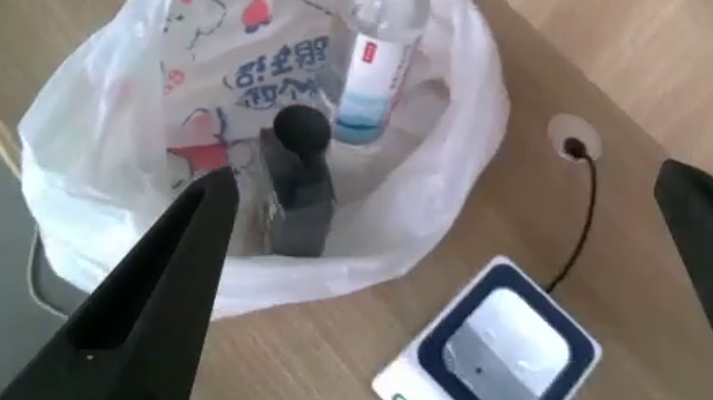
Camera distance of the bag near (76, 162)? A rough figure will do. Approx. 31 centimetres.
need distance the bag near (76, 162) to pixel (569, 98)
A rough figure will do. Approx. 45 centimetres.
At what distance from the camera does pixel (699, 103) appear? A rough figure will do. Approx. 45 centimetres.
